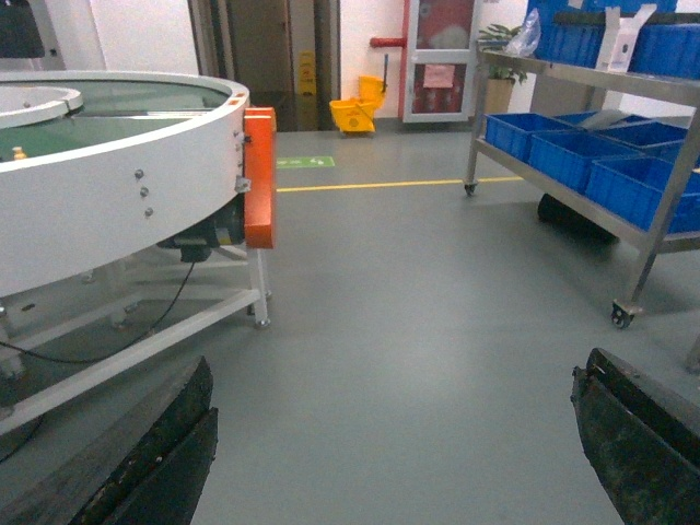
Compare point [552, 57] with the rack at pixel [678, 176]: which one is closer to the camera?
Should be the rack at pixel [678, 176].
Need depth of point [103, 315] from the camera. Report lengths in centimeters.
Roughly 150 centimetres from the viewpoint.
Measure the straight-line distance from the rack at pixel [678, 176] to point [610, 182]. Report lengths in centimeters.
Somewhere around 34 centimetres.
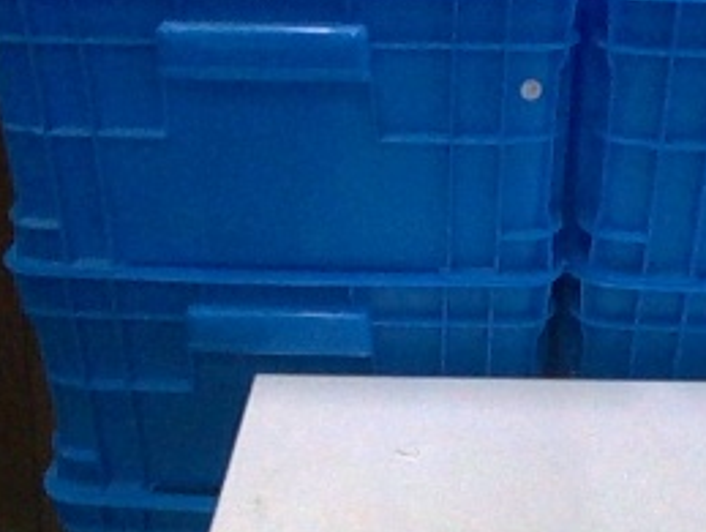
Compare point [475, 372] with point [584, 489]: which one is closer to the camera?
Should be point [584, 489].
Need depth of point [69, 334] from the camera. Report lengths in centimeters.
Roughly 66 centimetres from the viewpoint.
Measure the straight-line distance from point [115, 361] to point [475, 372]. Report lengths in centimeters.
Somewhere around 21 centimetres.
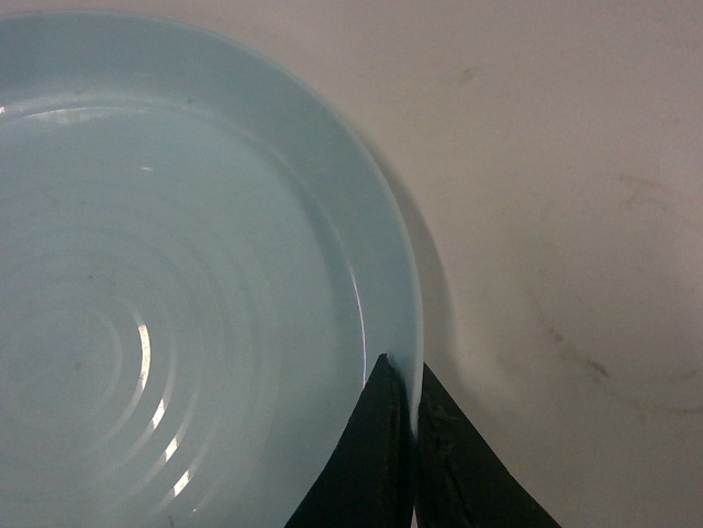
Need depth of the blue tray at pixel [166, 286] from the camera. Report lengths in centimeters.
Roughly 11 centimetres from the viewpoint.
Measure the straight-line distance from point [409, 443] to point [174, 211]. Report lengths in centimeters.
Somewhere around 8 centimetres.
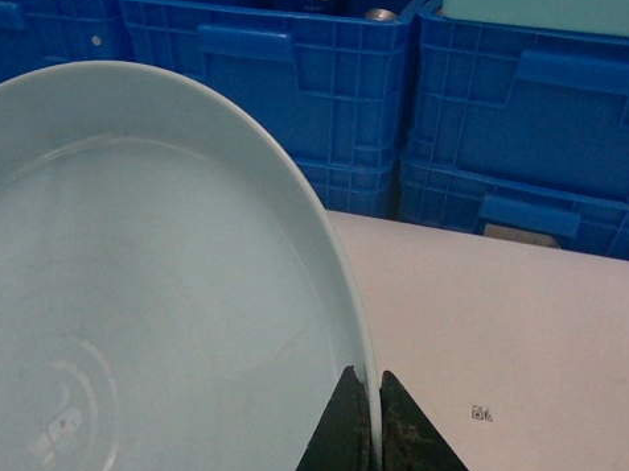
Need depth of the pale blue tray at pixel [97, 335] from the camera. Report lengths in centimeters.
Roughly 13 centimetres from the viewpoint.
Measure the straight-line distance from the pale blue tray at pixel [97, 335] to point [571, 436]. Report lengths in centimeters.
Somewhere around 36 centimetres.
